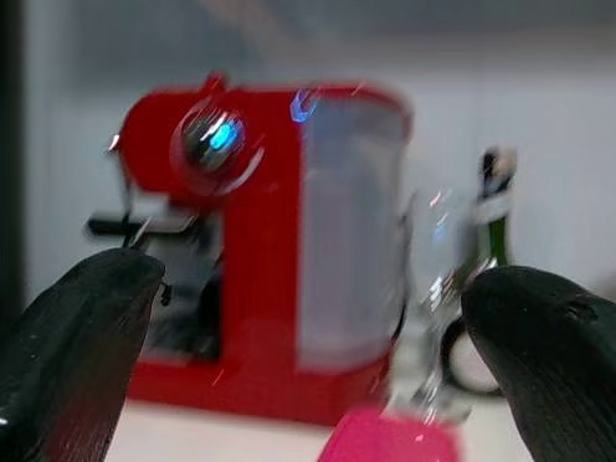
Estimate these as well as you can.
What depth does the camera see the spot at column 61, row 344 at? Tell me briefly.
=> The spot at column 61, row 344 sits about 6.2cm away.
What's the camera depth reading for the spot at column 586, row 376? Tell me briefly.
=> It's roughly 6.9cm from the lens.
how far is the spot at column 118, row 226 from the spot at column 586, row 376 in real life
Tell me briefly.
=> Just about 51.2cm.
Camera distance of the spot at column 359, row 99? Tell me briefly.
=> The camera is 38.8cm from the spot at column 359, row 99.
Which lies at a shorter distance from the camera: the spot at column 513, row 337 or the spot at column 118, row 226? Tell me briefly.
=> Looks like the spot at column 513, row 337.
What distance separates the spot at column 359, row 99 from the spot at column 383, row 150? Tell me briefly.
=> roughly 4.8cm
